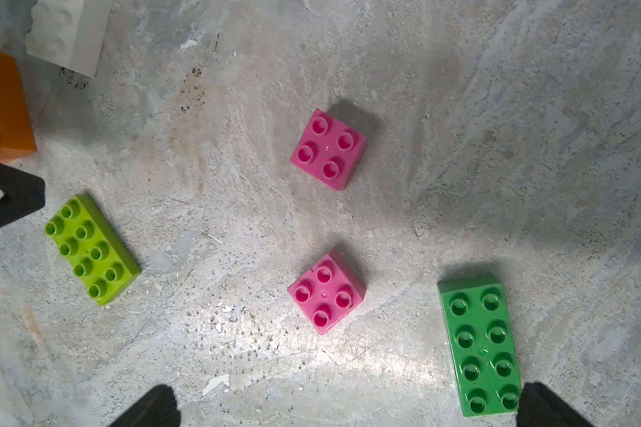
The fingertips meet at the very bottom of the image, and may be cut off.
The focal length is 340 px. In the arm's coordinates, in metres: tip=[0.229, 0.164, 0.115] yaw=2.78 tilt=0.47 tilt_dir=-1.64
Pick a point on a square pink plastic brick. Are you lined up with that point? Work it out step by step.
Square pink plastic brick: pixel (328, 289)
Going straight down, the gripper lands at: (371, 295)
Offset right in the image ≈ -0.022 m
Offset up in the image ≈ 0.008 m
Image right, in the arm's axes = (cos(yaw), sin(yaw)) = (cos(2.78), sin(2.78)) = (-0.935, 0.354)
Image up, in the arm's axes = (-sin(yaw), cos(yaw)) = (-0.354, -0.935)
Move = offset right · image right + offset up · image up = -0.022 · (-0.935, 0.354) + 0.008 · (-0.354, -0.935) = (0.018, -0.015) m
New position = tip + move = (0.229, 0.164) + (0.018, -0.015) = (0.247, 0.149) m
Length of the move = √(0.018² + (-0.015)²) = 0.023 m
Lined up (within 0.02 m)? 0.023 ≥ 0.02, so no
